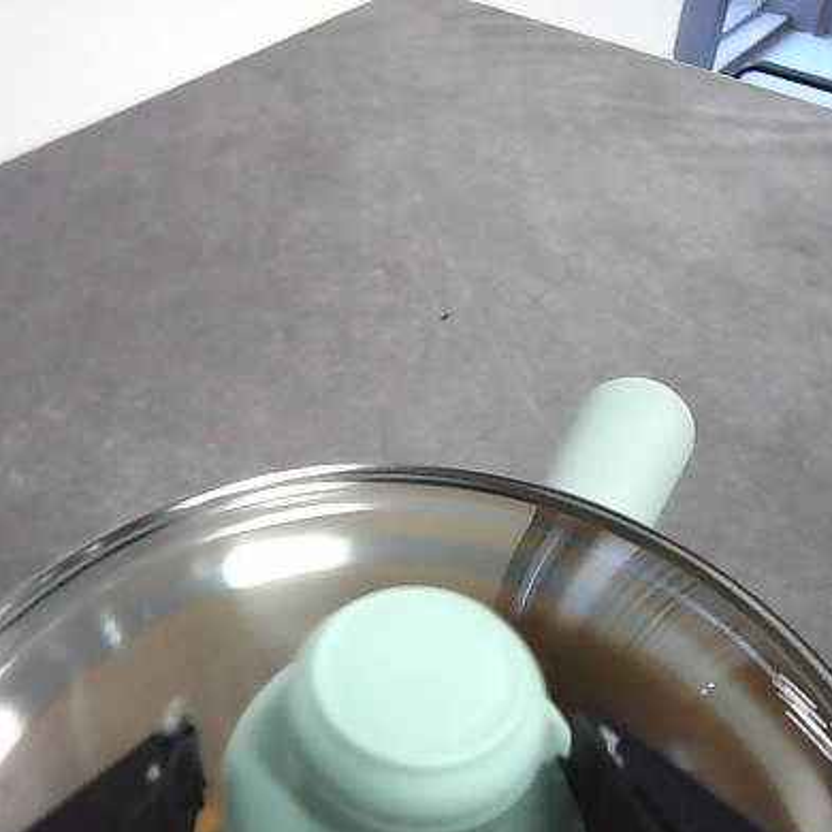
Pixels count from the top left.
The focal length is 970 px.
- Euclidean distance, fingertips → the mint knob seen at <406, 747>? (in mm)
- 18mm
